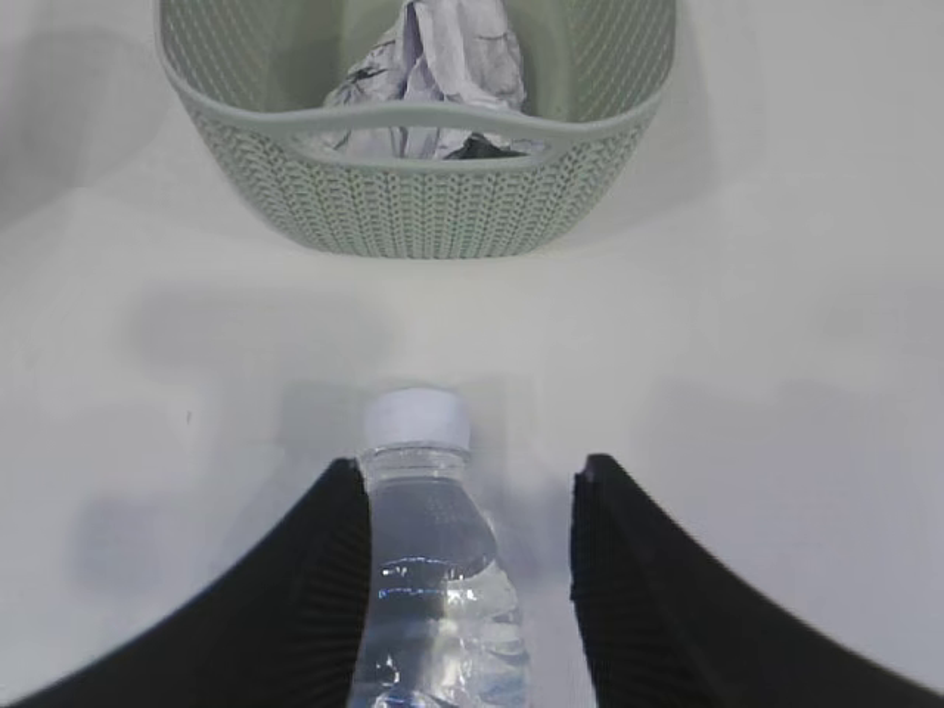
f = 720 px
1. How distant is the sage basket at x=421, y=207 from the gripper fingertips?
roughly 12.1 cm
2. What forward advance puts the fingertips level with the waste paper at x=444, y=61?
roughly 16.5 cm
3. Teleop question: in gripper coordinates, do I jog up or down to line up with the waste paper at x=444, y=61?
up
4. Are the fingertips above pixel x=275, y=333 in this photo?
no
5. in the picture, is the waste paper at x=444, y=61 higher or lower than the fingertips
higher
